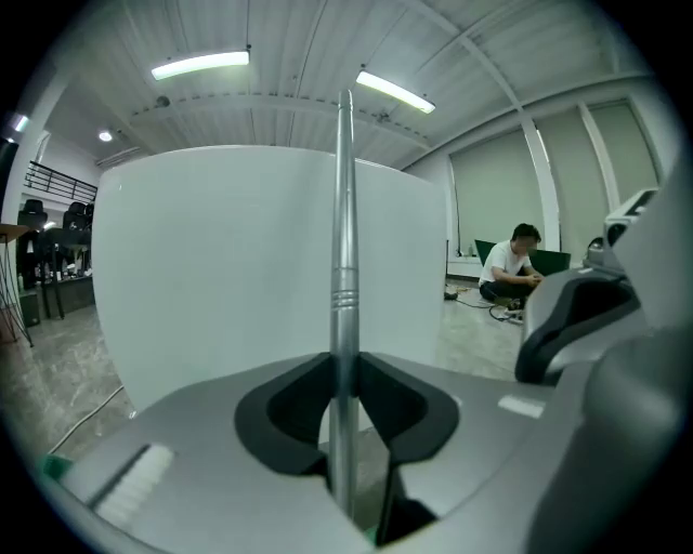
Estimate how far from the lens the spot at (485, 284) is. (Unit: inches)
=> 55
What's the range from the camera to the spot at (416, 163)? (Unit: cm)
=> 306
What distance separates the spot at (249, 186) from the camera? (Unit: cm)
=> 18
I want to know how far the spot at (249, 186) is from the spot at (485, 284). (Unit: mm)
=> 2001
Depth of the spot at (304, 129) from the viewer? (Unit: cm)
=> 231
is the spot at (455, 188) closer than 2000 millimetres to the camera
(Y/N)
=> N
